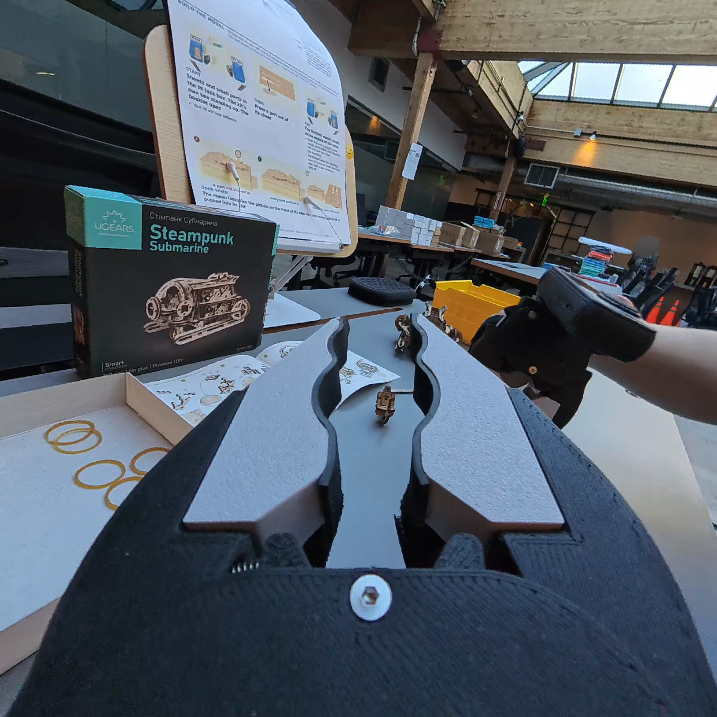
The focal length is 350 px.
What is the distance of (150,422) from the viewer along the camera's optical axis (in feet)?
1.04

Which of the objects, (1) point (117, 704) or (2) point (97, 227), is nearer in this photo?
(1) point (117, 704)

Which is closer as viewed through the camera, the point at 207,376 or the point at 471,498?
the point at 471,498

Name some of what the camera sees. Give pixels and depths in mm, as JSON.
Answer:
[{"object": "yellow bin", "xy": [471, 303], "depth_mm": 698}, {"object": "propped instruction sheet", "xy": [255, 112], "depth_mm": 472}, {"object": "kit box", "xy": [169, 285], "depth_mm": 361}, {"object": "small wooden sub-assembly", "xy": [384, 404], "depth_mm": 397}, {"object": "tray", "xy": [132, 399], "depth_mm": 327}]

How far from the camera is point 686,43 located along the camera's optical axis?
9.406 ft

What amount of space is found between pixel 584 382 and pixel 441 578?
26.7 centimetres

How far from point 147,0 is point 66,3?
0.67m

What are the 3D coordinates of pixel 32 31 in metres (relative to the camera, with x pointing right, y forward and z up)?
(-2.475, 2.831, 2.510)

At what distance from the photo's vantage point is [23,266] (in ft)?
3.37

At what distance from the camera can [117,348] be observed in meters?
0.35

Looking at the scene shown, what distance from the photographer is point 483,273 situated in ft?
6.78

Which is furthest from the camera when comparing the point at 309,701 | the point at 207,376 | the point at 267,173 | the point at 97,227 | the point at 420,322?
the point at 267,173

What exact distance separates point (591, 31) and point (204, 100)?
4.68 metres

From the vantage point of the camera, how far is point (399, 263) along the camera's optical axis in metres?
4.55

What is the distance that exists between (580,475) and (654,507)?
0.42 m

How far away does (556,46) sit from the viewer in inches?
133.76

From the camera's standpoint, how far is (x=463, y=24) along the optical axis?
150.43 inches

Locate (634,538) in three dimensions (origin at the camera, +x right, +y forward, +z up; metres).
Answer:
(0.048, 0.058, -0.031)
